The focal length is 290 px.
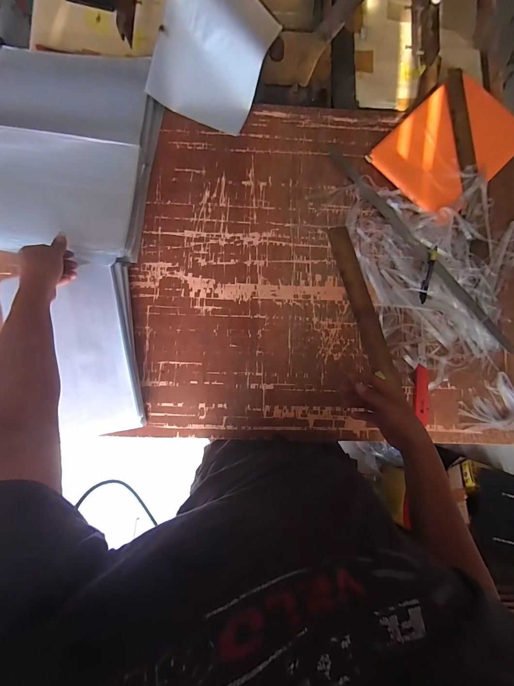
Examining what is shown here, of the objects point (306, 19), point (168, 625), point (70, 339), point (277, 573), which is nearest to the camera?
point (168, 625)

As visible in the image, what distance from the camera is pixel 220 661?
0.516 feet

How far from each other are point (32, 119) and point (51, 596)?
2.963ft

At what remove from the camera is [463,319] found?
648 millimetres

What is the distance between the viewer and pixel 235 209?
26.47 inches

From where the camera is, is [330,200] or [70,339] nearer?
[70,339]

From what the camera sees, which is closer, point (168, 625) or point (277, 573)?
point (168, 625)

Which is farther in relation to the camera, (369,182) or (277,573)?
(369,182)

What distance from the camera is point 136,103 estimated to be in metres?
0.656

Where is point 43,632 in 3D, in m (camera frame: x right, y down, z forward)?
(-0.117, 0.159, 0.160)

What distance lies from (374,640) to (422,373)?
0.549m

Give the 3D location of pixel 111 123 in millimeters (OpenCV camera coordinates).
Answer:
(-334, -502, 668)

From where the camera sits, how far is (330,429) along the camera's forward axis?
63.4 centimetres

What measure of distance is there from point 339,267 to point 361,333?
157 mm

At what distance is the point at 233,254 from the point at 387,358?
0.414 m

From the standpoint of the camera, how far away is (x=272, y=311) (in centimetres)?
65.0

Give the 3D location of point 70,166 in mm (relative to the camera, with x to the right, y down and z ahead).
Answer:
(-393, -371, 613)

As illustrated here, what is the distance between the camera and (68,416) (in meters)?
0.588

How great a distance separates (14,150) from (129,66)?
29.9 centimetres

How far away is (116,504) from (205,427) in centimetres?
20.6

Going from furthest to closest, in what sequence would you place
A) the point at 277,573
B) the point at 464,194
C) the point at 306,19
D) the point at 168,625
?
the point at 306,19 → the point at 464,194 → the point at 277,573 → the point at 168,625

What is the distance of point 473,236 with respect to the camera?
2.199 ft

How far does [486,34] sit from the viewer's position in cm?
77.5
